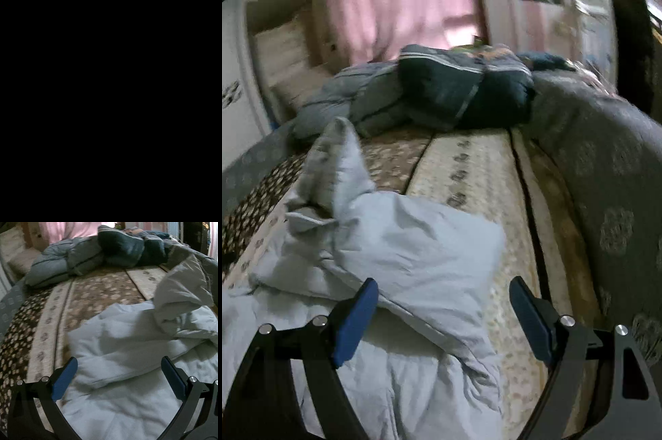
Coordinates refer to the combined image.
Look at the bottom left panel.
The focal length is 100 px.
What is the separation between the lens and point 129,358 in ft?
0.705

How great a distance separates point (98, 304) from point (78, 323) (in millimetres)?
128

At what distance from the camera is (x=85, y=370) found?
0.729 feet

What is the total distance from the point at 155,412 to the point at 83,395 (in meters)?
0.162

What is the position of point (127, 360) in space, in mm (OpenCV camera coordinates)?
(40, 63, 213)

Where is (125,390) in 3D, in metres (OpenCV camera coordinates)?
(0.032, 0.131, 0.199)

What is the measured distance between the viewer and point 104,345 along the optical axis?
10.24 inches

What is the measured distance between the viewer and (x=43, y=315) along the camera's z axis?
0.535 m

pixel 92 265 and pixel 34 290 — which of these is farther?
pixel 34 290

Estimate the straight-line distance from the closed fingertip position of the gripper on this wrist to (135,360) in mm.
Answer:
93

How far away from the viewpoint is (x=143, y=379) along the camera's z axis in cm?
20.3

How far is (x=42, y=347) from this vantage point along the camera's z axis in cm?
39.6

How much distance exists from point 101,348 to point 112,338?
4.2 cm

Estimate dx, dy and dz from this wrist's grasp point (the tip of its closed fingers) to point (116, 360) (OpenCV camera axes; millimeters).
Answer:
(4, 33, 96)

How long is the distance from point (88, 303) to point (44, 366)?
0.352 m

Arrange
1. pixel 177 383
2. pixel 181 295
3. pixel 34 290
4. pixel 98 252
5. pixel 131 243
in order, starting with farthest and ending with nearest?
pixel 34 290 → pixel 98 252 → pixel 131 243 → pixel 181 295 → pixel 177 383

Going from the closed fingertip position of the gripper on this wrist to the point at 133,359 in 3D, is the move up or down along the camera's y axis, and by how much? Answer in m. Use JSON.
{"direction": "down", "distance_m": 0.027}

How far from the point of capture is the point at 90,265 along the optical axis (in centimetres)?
73.5

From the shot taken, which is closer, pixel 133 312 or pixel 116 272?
pixel 133 312

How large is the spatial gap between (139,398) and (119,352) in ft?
0.384

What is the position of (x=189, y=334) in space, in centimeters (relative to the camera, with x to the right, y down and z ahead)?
(19.1, 0.9, 19.2)

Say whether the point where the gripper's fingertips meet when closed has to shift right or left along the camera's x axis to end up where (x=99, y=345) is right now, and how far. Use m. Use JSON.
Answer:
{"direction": "left", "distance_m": 0.037}

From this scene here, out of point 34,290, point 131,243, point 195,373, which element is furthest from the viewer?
point 34,290

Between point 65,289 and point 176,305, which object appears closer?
point 176,305

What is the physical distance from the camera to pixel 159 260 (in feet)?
2.080

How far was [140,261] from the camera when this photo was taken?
647mm

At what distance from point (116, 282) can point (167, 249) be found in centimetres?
60.2
